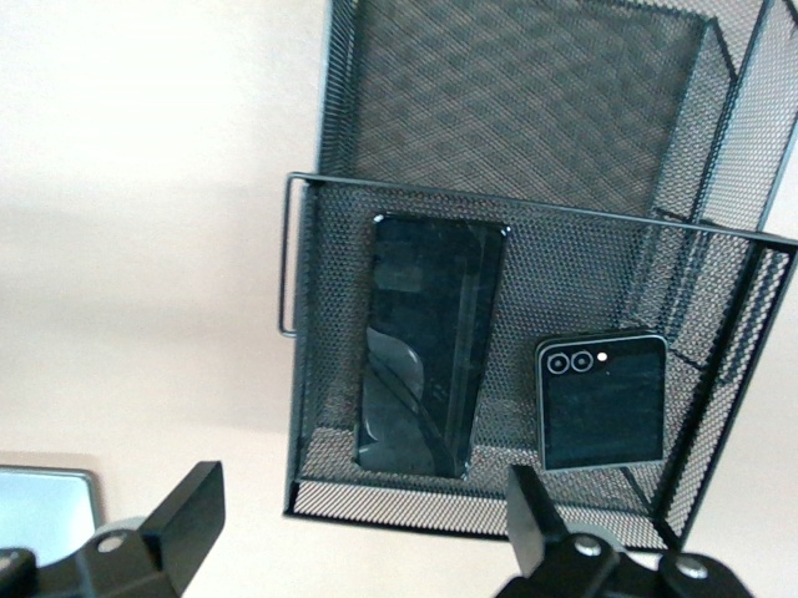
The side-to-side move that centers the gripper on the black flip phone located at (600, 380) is 0.123 meters to the right.
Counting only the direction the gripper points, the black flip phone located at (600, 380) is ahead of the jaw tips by 0.105 meters.
